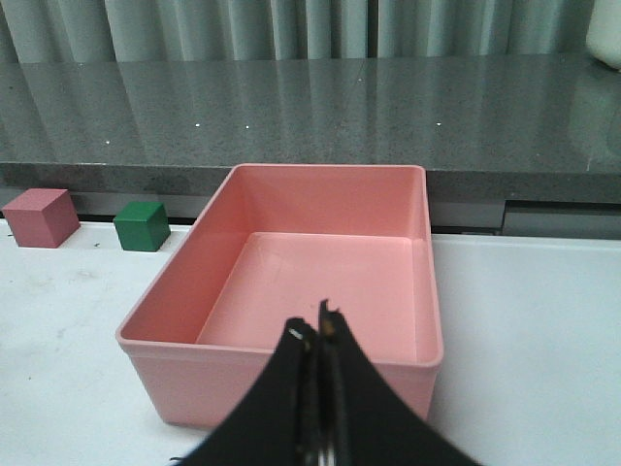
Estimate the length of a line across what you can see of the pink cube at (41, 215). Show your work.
Actual size: about 9.5 cm
Edge pixels: (29, 189), (56, 247)
Apparent size = sqrt((56 - 29)^2 + (247 - 189)^2) = 64 px
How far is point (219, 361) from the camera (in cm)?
34.5
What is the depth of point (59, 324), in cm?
52.7
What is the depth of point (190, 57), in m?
1.233
